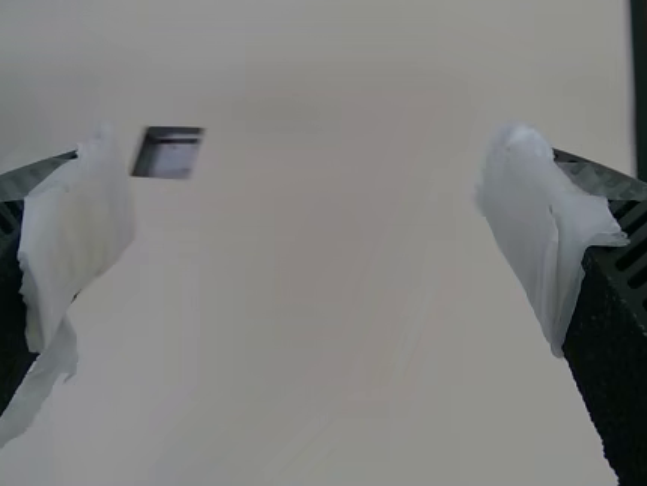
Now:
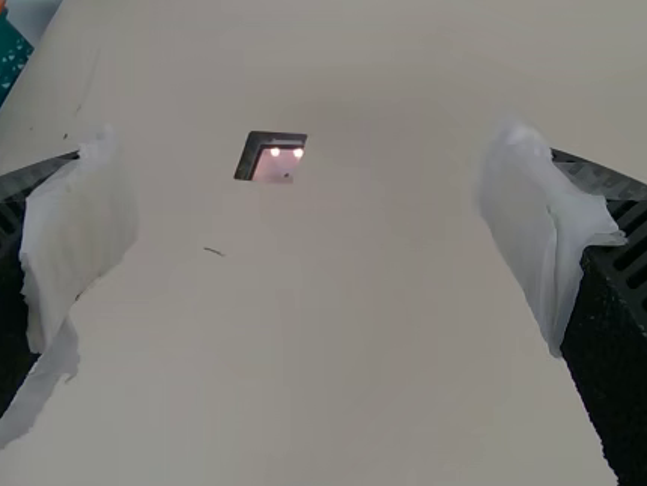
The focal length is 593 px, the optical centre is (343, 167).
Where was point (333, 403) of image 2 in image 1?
[237, 395]
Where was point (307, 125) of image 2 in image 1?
[205, 119]
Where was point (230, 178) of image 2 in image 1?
[128, 175]
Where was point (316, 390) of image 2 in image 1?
[220, 383]
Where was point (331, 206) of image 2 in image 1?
[231, 200]
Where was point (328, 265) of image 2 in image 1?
[229, 259]
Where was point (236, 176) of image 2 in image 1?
[134, 173]
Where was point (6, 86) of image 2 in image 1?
out of view
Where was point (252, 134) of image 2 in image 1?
[148, 129]
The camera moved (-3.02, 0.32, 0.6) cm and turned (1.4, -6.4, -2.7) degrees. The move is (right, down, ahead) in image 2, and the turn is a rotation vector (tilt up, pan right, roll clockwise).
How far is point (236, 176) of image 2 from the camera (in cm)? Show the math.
Match in image 1: (134, 173)
Lens distortion: small
Without the rotation = (134, 173) rotated by (-1.4, 6.4, 2.7) degrees = (205, 179)
Shift in x = 205 - 236 = -31 px
Pixels from centre = 205 - 343 = -138 px
Depth = (focal length * move right - pixels from centre * move ahead) / shift = (593 * (-3.02) - (-138) * 0.6) / (-31) = (-1790.86 - (-82.8)) / (-31) = -1708.06 / (-31) = 55.1 cm
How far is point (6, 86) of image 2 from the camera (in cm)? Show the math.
Match in image 1: out of view, so can't triangulate
Depth ~ 73.8 cm
